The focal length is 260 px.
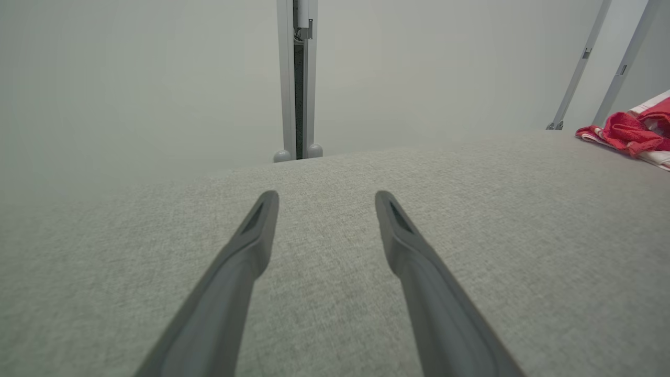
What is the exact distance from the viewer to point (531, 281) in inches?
5.22

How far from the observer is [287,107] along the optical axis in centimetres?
57.1

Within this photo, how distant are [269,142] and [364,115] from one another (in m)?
0.253

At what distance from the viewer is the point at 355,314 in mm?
115

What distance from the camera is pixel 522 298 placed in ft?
0.407

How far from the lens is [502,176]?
245mm

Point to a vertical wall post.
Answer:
[299,79]

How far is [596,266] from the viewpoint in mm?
143

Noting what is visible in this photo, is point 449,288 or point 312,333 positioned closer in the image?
point 449,288

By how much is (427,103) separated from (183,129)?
0.622m

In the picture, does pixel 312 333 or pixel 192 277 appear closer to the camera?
pixel 312 333

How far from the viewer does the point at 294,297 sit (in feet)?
0.399

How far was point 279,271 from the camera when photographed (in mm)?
135

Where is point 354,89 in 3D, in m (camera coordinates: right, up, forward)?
(0.047, 0.264, 0.613)

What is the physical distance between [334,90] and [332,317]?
57.4 cm

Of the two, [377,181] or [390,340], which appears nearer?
[390,340]

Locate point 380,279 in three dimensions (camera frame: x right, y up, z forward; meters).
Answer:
(0.024, -0.042, 0.132)

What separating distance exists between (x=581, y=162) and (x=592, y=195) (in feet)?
0.320
